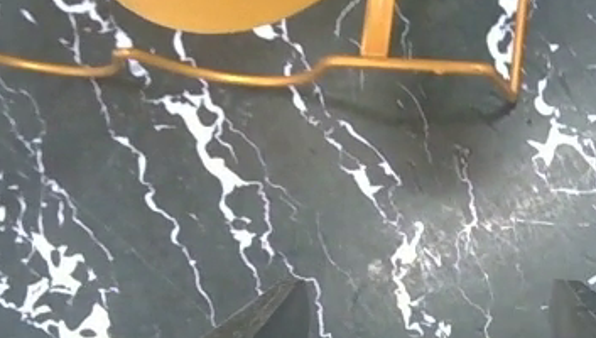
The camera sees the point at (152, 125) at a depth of 0.395 meters.
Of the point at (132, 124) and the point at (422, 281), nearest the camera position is the point at (422, 281).
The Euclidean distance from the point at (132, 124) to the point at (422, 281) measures 0.172 meters.
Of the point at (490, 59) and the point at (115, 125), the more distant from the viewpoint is the point at (115, 125).
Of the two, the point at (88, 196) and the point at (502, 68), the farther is the point at (88, 196).
